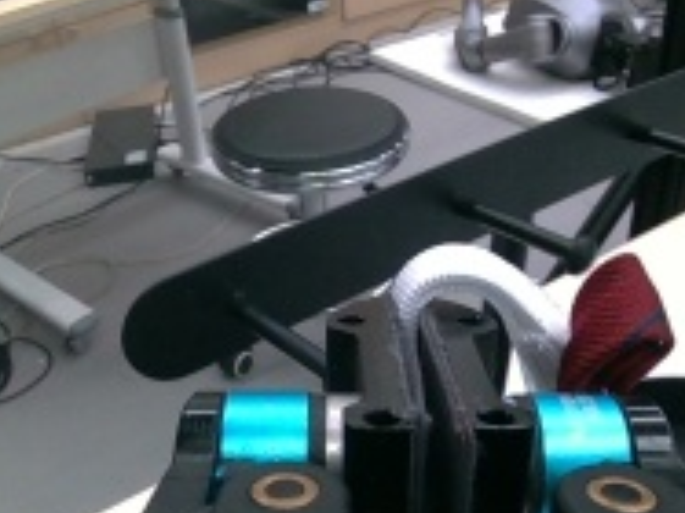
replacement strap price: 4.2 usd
Please estimate how far the point at column 5, row 166 lies from the peg rack at column 500, row 210. [m] Leave out the unit.
2.4
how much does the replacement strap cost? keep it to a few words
4.2 usd
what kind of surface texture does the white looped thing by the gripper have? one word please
ribbed
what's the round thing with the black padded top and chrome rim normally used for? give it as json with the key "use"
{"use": "sitting on"}
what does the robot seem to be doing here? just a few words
handling a white strap or cord
